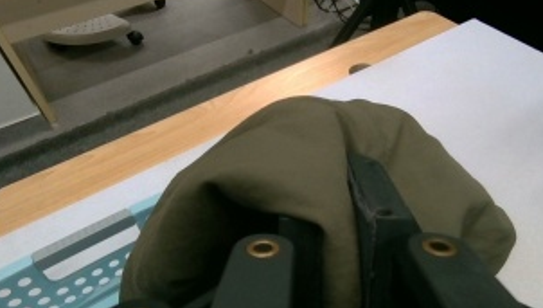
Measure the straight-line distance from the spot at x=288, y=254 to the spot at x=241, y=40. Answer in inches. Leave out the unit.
72.1
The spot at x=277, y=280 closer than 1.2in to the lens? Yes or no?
no
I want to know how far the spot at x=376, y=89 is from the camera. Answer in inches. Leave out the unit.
22.5
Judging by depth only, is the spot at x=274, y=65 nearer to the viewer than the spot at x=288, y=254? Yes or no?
no
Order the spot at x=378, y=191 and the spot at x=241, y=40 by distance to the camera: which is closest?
spot at x=378, y=191
